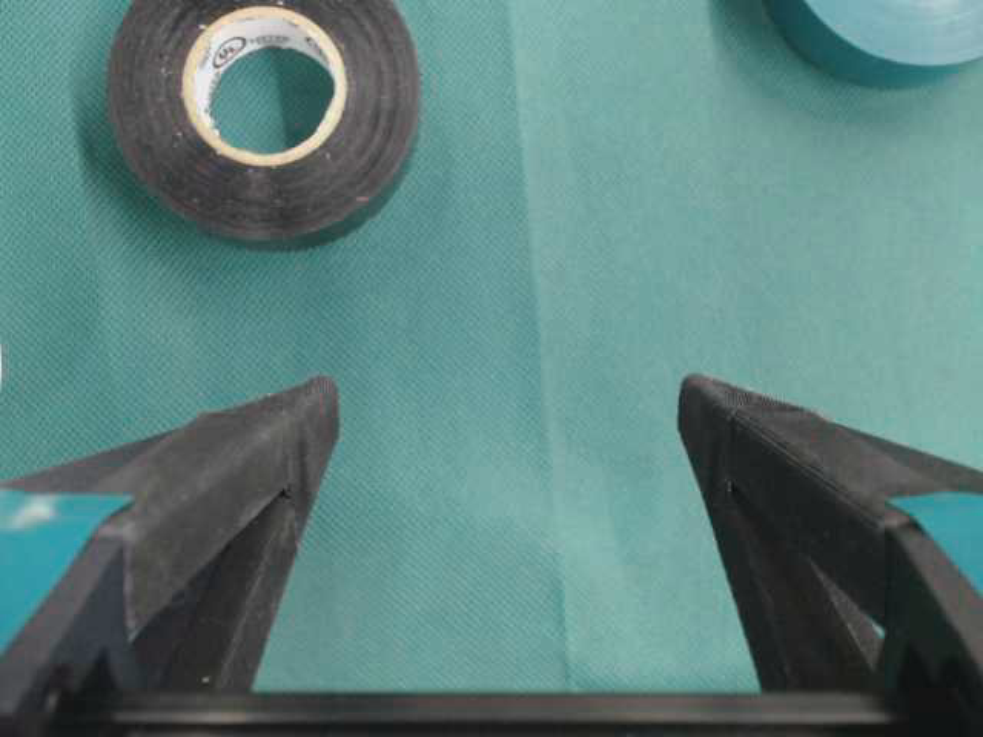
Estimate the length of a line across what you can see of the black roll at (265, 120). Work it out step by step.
Actual size ~ 6.8 cm
Edges: (111, 120), (417, 120)
Size in pixels = 417 - 111 = 306 px
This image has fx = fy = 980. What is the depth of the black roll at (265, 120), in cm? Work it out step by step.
Depth = focal length * actual size / size in pixels = 980 * 6.8 / 306 = 21.8 cm
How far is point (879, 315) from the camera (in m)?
0.247
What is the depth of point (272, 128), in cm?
23.8
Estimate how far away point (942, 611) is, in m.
0.083
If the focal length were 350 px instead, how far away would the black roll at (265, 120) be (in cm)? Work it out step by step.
Depth = focal length * actual size / size in pixels = 350 * 6.8 / 306 = 7.8 cm
